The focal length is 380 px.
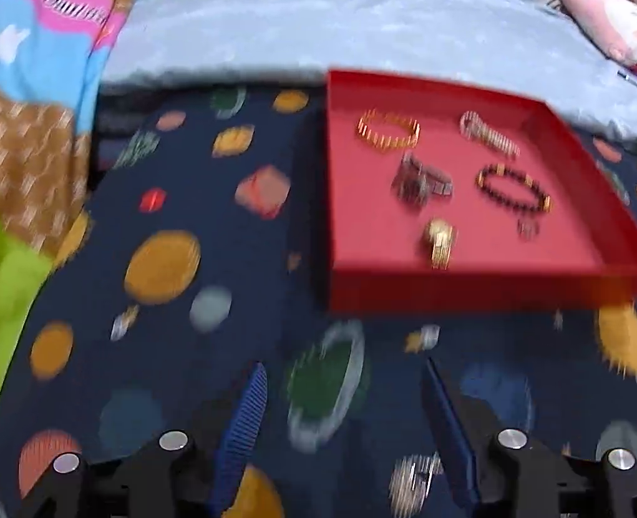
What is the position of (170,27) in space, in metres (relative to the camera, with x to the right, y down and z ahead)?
(-0.203, -0.309, 0.421)

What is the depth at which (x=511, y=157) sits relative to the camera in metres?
0.342

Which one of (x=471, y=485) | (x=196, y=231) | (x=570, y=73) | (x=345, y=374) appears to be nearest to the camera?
(x=471, y=485)

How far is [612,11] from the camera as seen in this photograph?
2.124 ft

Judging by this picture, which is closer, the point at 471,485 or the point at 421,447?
the point at 471,485

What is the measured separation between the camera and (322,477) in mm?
165

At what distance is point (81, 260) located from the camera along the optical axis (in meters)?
0.238

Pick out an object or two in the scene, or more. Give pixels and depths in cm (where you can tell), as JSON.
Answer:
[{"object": "pearl bracelet", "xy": [489, 133]}, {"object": "small ring", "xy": [527, 227]}, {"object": "gold bangle", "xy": [388, 130]}, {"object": "silver chain bracelet", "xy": [418, 179]}, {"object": "gold watch", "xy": [438, 239], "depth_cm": 24.3}, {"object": "dark bead bracelet", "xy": [513, 181]}]

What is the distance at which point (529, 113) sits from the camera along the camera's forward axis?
0.355 m

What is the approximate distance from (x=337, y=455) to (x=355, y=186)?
0.645 feet

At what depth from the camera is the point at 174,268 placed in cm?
23.8

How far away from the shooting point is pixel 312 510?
0.505 feet

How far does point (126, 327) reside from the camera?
209 mm

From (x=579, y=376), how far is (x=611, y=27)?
1020 millimetres

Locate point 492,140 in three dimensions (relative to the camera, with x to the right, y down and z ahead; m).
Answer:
(0.172, -0.119, 0.343)

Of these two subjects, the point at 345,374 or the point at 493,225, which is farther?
the point at 493,225

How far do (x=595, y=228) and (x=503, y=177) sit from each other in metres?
0.099

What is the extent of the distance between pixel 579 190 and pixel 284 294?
0.928 feet
